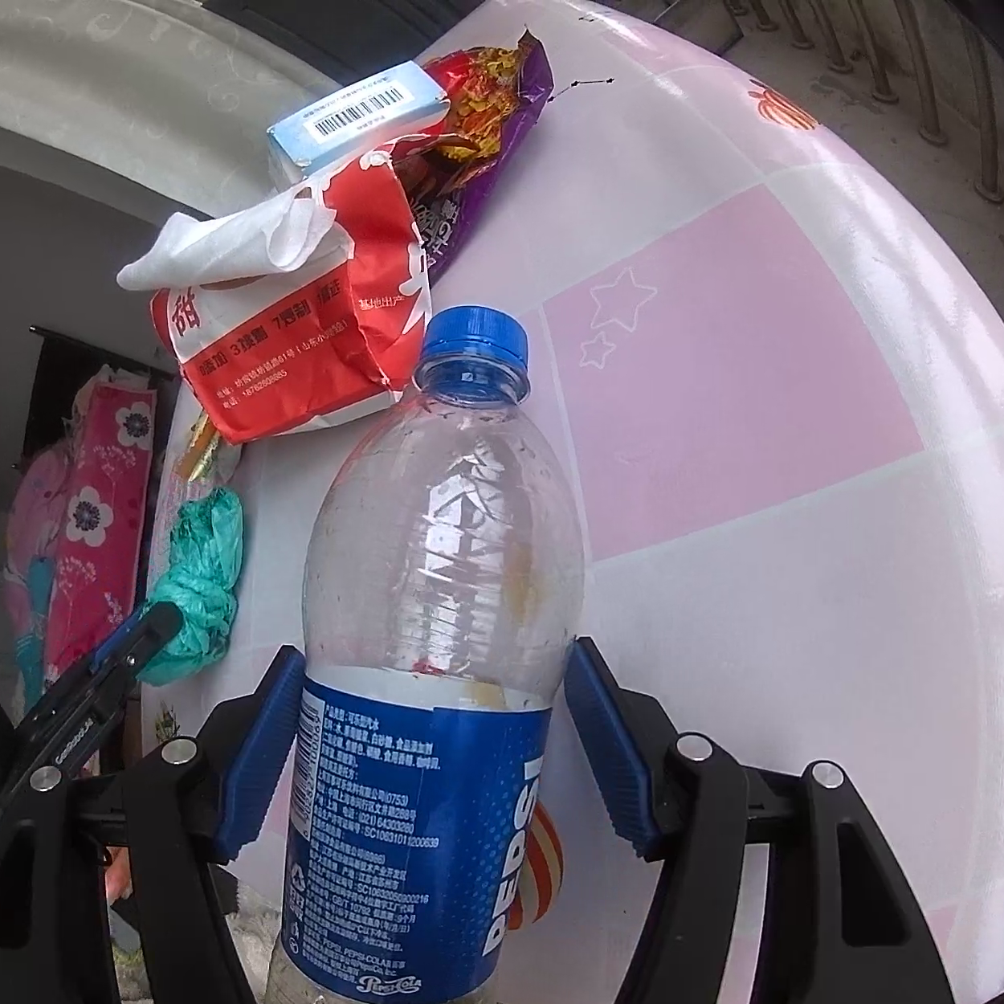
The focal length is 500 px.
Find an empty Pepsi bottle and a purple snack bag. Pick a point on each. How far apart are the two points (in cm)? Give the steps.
Empty Pepsi bottle: pixel (438, 643), depth: about 9.0 cm
Purple snack bag: pixel (479, 161), depth: about 18.0 cm
Offset in the image plane: about 19.0 cm
Depth offset = 18.0 - 9.0 = 9.0 cm
Total distance = sqrt(offset in the image plane^2 + depth offset^2) = sqrt(19.0^2 + 9.0^2) = 21.0 cm
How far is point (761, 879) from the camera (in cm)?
7.5
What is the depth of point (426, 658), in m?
0.089
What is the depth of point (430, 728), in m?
0.085
